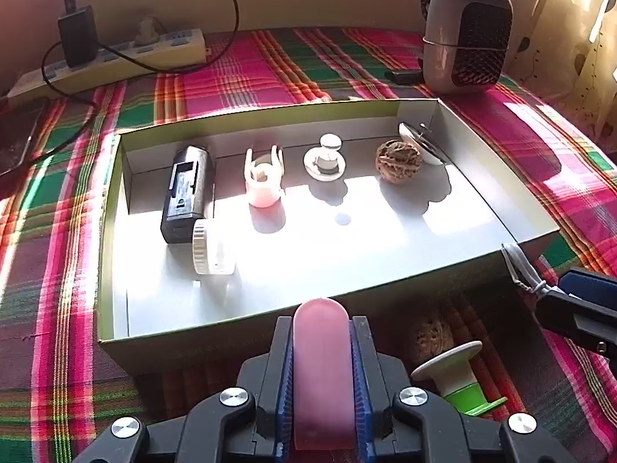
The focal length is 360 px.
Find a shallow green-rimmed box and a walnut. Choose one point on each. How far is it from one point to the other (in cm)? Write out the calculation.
Shallow green-rimmed box: at (360, 240), depth: about 20.4 cm
Walnut: at (399, 159), depth: about 22.2 cm
Gap in the image plane: about 5.9 cm
Depth gap = 22.2 - 20.4 = 1.8 cm
Total distance = sqrt(gap in the image plane^2 + depth gap^2) = sqrt(5.9^2 + 1.8^2) = 6.2 cm
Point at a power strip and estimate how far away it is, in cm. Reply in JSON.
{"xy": [183, 47], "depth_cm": 34.0}
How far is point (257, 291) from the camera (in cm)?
17.5
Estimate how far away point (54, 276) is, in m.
0.166
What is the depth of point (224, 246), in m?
0.168
